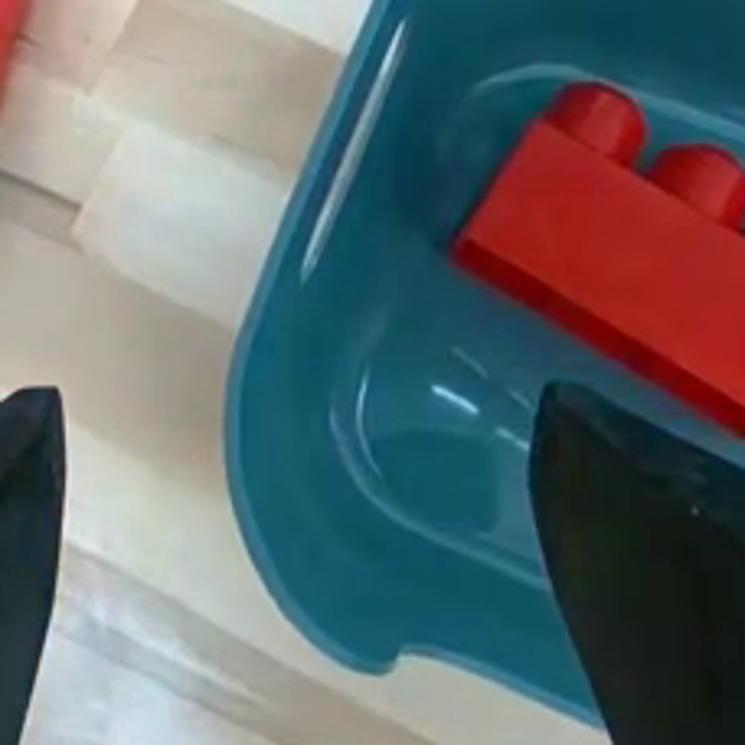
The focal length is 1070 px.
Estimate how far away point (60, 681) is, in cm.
29.1
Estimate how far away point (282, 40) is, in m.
0.317
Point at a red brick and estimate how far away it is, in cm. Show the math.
Location: (668, 269)
Endpoints: (614, 360), (735, 162)
Apparent size = √((735 − 614)² + (360 − 162)²) = 232 px
True size ≈ 5.9 cm
Depth = focal length × true size ÷ apparent size = 1070 × 5.9 ÷ 232 = 27.2 cm
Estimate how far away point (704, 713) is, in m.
0.077
